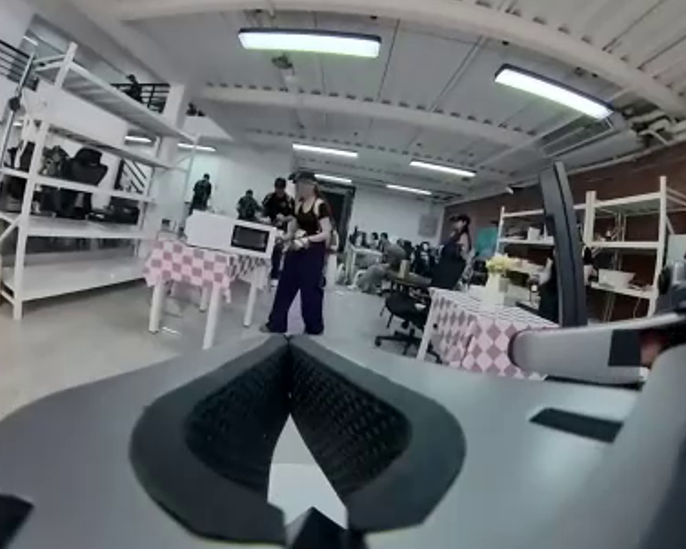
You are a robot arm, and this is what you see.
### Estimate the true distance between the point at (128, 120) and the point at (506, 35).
Approx. 3.74 metres.

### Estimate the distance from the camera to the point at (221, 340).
Approx. 2.14 metres.

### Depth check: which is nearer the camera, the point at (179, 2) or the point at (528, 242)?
The point at (179, 2).

